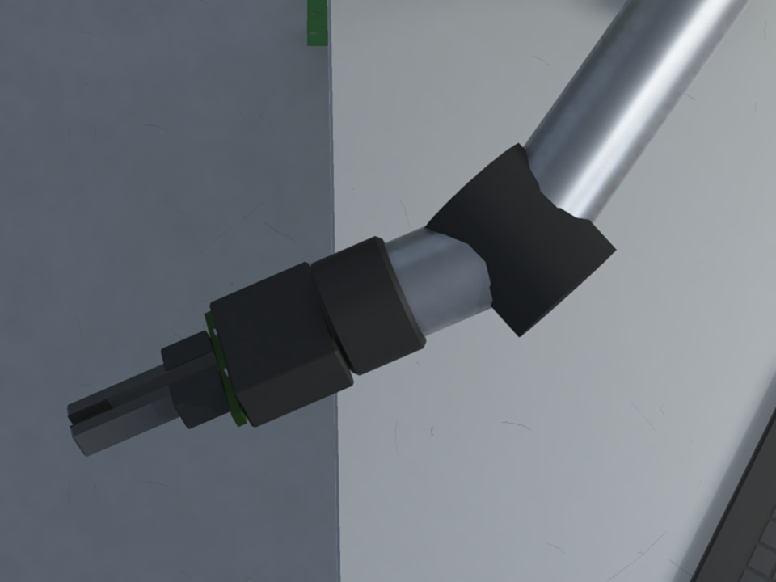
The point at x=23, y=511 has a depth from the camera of 2.23 metres.
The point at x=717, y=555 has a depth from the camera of 1.48 metres.
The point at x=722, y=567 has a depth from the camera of 1.48 metres.
